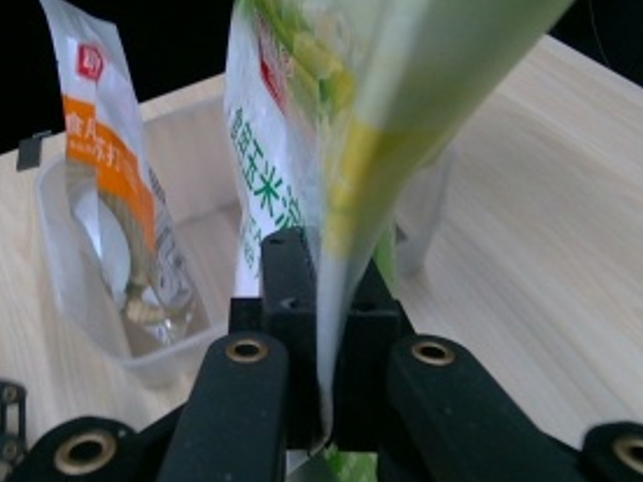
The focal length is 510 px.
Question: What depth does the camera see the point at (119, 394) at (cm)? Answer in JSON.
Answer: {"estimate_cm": 30.8}

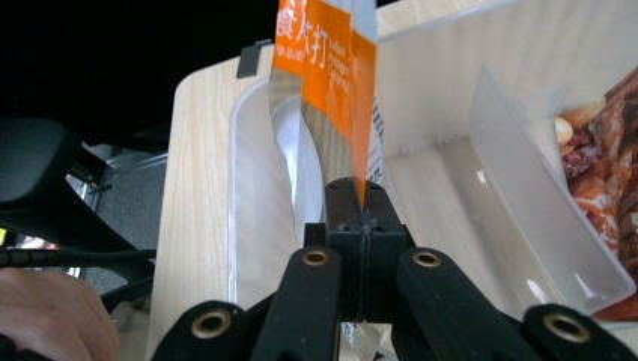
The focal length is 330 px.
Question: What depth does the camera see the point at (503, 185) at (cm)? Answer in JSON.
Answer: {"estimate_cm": 20.2}

